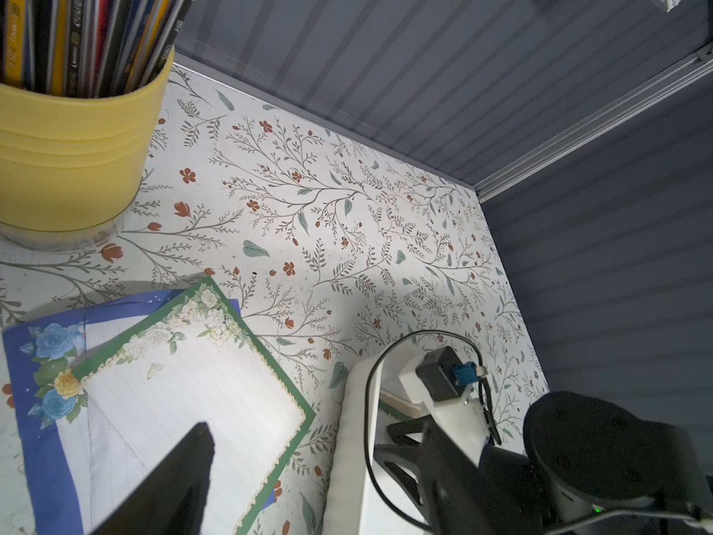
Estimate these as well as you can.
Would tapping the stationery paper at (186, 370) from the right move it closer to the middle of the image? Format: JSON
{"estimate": "no"}
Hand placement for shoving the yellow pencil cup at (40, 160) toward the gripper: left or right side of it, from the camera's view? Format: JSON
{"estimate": "left"}
